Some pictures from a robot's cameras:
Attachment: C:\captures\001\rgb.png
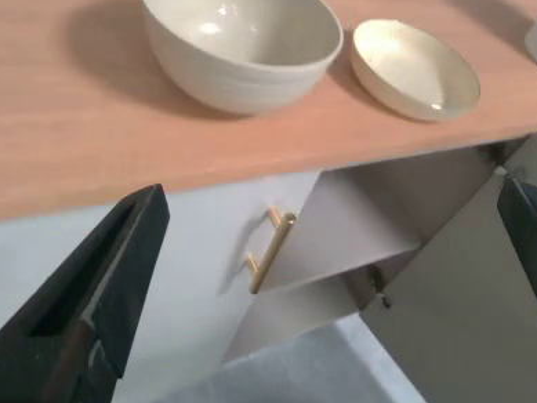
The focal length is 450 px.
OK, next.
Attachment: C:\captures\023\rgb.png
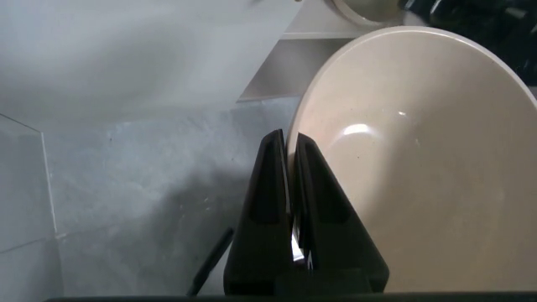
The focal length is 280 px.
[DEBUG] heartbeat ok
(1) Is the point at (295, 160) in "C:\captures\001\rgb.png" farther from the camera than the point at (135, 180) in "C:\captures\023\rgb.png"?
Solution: nope
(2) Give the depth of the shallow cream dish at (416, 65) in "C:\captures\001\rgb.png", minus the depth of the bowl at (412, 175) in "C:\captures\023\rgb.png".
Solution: 30.5 cm
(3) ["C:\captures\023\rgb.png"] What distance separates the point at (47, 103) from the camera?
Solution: about 41.0 cm
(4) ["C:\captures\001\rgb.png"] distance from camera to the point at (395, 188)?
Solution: about 86.4 cm
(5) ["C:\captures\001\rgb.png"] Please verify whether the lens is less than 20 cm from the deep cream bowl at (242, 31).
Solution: nope
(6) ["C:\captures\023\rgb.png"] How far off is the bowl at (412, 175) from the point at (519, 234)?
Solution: about 6.0 cm
